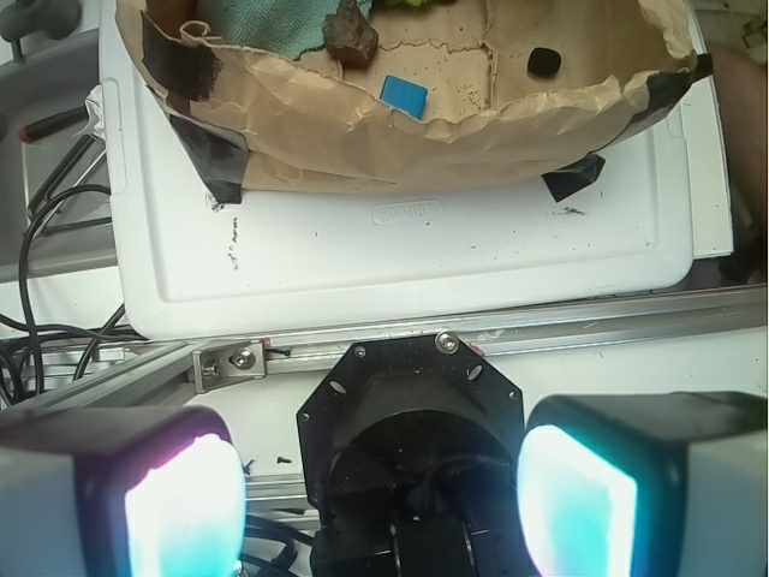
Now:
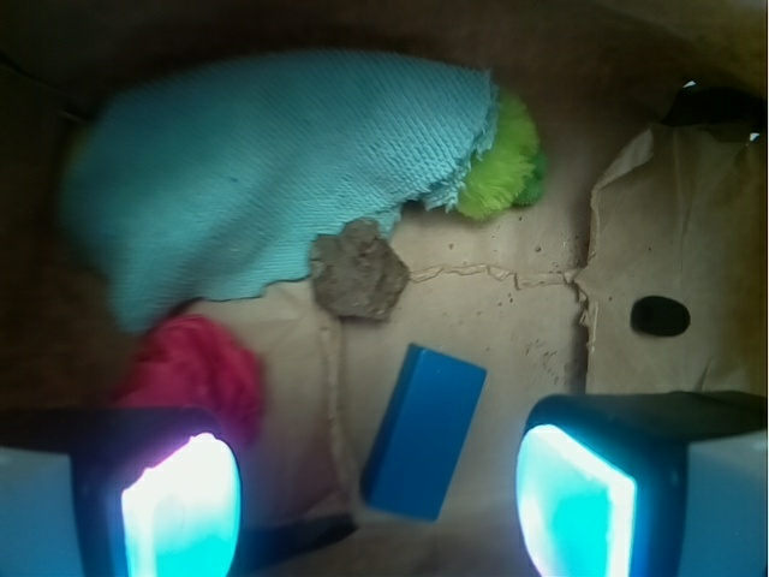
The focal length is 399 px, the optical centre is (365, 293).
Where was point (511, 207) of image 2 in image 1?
[440, 3]
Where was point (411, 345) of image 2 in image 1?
[383, 82]
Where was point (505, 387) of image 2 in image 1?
[442, 109]
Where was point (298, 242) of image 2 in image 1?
[316, 26]
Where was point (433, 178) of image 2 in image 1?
out of view
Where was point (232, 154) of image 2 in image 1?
out of view
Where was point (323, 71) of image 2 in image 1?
out of view
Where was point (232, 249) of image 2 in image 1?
[283, 23]
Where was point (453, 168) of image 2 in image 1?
out of view
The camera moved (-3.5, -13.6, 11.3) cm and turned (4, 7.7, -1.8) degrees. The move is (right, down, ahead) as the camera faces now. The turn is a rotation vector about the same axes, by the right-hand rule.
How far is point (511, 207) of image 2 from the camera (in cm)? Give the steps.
Same point in image 1: (440, 3)
Lens distortion: too large to triangulate
Estimated depth ≈ 15.5 cm
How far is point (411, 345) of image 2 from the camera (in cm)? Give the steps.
Same point in image 1: (383, 82)
Lens distortion: small
Without the rotation = (383, 82) rotated by (-4, -7.7, 1.8) degrees = (336, 116)
Disparity in y = 116 − 345 = -229 px
Pixels from centre = 116 − 293 = -177 px
Depth = (focal length × move down − pixels from centre × move ahead) ÷ disparity = (399 × (-13.6) − (-177) × 11.3) ÷ (-229) = (-5426.4 − (-2000.1)) ÷ (-229) = -3426.3 ÷ (-229) = 15.0 cm
